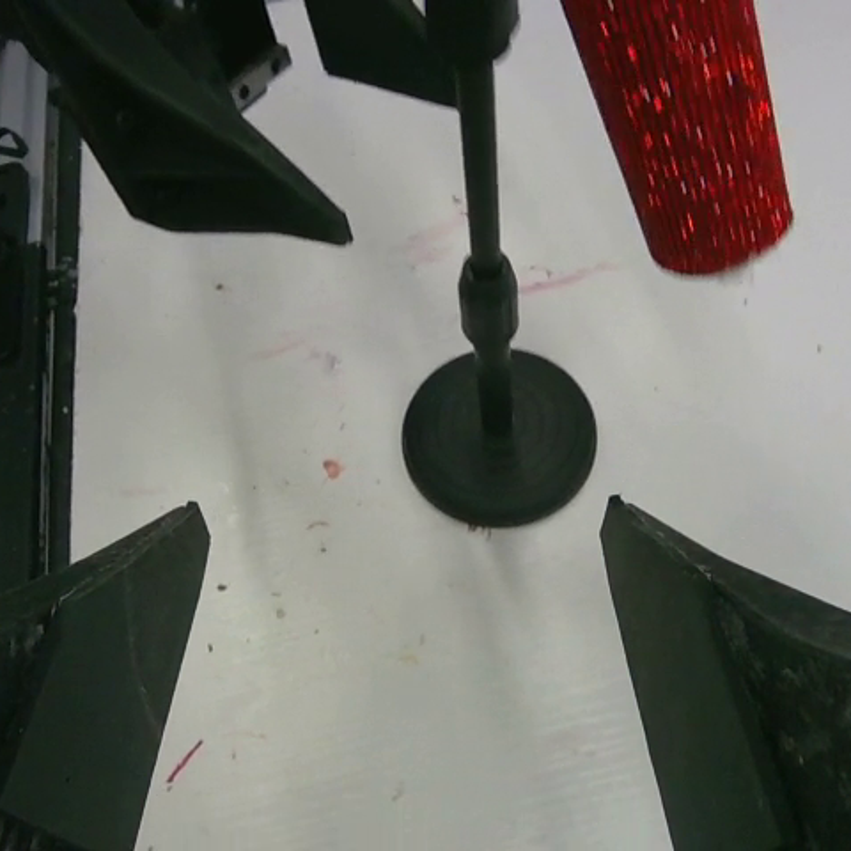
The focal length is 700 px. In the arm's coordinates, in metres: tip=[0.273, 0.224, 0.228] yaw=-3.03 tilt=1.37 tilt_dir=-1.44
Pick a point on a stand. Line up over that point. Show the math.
Stand: at (500, 426)
Spot straight below the gripper: (465, 683)
Error right in the picture ≈ 0.026 m
Error up in the picture ≈ 0.129 m
Picture right, in the arm's axes = (cos(yaw), sin(yaw)) = (cos(-3.03), sin(-3.03)) = (-0.994, -0.111)
Picture up, in the arm's axes = (-sin(yaw), cos(yaw)) = (0.111, -0.994)
Move = error right · picture right + error up · picture up = 0.026 · (-0.994, -0.111) + 0.129 · (0.111, -0.994) = (-0.012, -0.131) m
Goal = tip + move = (0.273, 0.224) + (-0.012, -0.131) = (0.261, 0.093) m
Distance to move = √((-0.012)² + (-0.131)²) = 0.132 m
Already lined up (within 0.02 m)? 0.132 ≥ 0.02, so no
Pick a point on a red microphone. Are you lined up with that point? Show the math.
Red microphone: at (672, 66)
Spot straight below the gripper: (465, 683)
Error right in the picture ≈ 0.066 m
Error up in the picture ≈ 0.092 m
Picture right, in the arm's axes = (cos(yaw), sin(yaw)) = (cos(-3.03), sin(-3.03)) = (-0.994, -0.111)
Picture up, in the arm's axes = (-sin(yaw), cos(yaw)) = (0.111, -0.994)
Move = error right · picture right + error up · picture up = 0.066 · (-0.994, -0.111) + 0.092 · (0.111, -0.994) = (-0.055, -0.099) m
Goal = tip + move = (0.273, 0.224) + (-0.055, -0.099) = (0.218, 0.125) m
Distance to move = √((-0.055)² + (-0.099)²) = 0.113 m
Lined up (within 0.02 m)? 0.113 ≥ 0.02, so no
